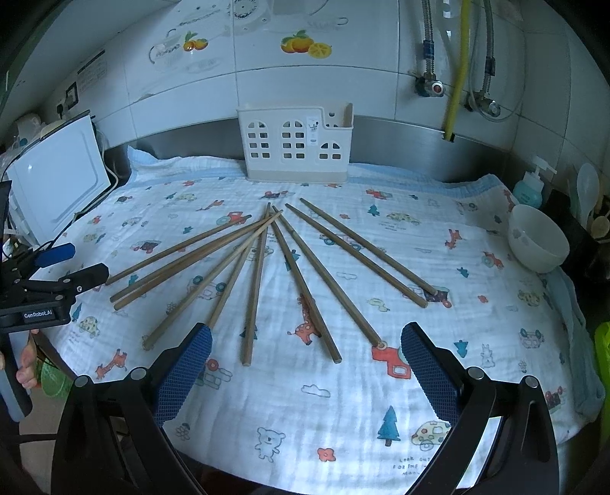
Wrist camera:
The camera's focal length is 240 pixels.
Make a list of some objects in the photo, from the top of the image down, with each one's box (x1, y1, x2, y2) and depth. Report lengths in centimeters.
white plastic basket: [238, 102, 353, 183]; 35.4 cm
wooden chopstick: [300, 197, 438, 296]; 25.6 cm
wooden chopstick: [286, 203, 428, 308]; 21.3 cm
wooden chopstick: [241, 203, 271, 366]; 18.8 cm
wooden chopstick: [143, 211, 281, 350]; 18.2 cm
wooden chopstick: [279, 216, 382, 346]; 19.6 cm
wooden chopstick: [271, 222, 342, 364]; 20.2 cm
wooden chopstick: [110, 222, 262, 302]; 25.9 cm
wooden chopstick: [207, 249, 250, 329]; 20.5 cm

